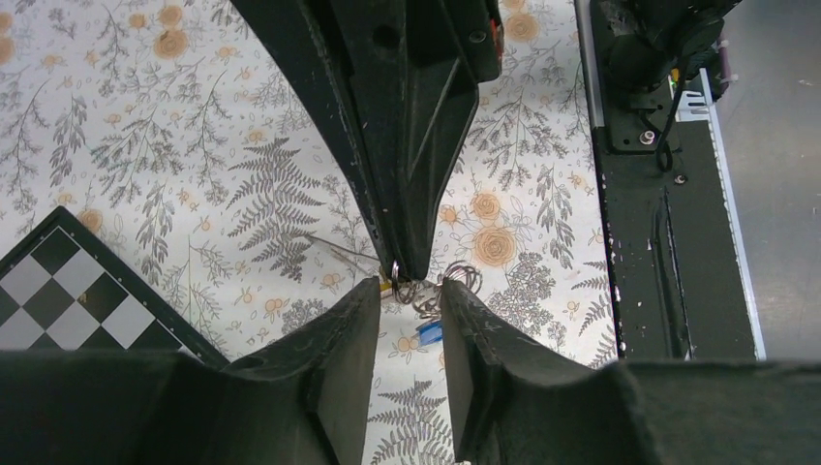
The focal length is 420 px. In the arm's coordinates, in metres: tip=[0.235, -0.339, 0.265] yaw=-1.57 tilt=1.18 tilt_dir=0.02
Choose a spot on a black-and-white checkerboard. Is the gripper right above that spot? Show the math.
Black-and-white checkerboard: at (77, 304)
Spot straight below the gripper: (418, 338)
Gap right in the picture ≈ -0.314 m
Gap up in the picture ≈ 0.026 m
Picture right, in the arm's axes = (cos(yaw), sin(yaw)) = (cos(-1.57), sin(-1.57)) = (0.001, -1.000)
Picture up, in the arm's axes = (-sin(yaw), cos(yaw)) = (1.000, 0.001)
Move = gap right × picture right + gap up × picture up = -0.314 × (0.001, -1.000) + 0.026 × (1.000, 0.001) = (0.026, 0.314) m
New position = tip + move = (0.235, -0.339) + (0.026, 0.314) = (0.261, -0.025) m
Distance to move = √(0.026² + 0.314²) = 0.315 m
Lined up (within 0.02 m)? 0.315 ≥ 0.02, so no
